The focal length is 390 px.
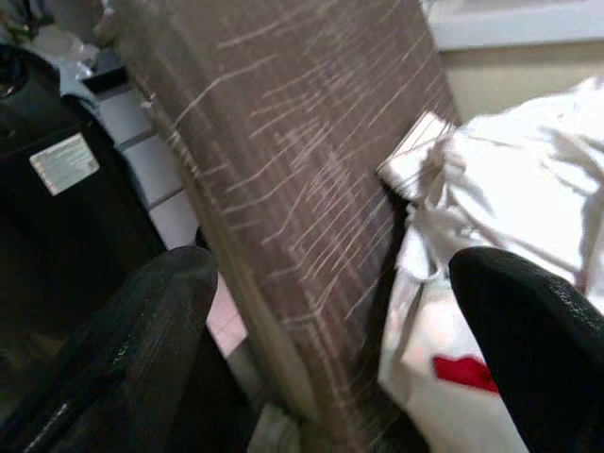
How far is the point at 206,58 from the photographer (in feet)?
0.858

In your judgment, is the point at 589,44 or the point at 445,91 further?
the point at 445,91

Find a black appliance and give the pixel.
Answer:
(66, 217)

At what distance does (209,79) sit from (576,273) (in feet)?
0.964

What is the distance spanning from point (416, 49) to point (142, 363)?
0.471 metres

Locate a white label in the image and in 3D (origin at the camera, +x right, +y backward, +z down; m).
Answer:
(64, 161), at (-0.272, -0.436, -0.076)

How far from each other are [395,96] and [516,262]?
1.228ft

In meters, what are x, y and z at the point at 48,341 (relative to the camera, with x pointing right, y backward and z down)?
(-0.302, -0.455, 0.134)

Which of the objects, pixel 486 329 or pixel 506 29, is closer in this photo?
pixel 486 329

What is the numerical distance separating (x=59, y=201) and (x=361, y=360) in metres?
0.376

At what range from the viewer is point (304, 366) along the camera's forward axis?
35.3 centimetres

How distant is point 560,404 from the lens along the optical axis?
0.212ft

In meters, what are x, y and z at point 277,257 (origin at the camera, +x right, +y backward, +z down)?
(-0.020, -0.296, 0.022)

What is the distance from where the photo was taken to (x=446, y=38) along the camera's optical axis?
46.6 cm

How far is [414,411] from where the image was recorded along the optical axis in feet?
0.839

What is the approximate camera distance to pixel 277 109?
0.305m

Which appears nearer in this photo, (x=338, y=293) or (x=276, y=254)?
(x=276, y=254)

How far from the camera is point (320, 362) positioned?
0.338 meters

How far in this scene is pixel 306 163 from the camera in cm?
32.3
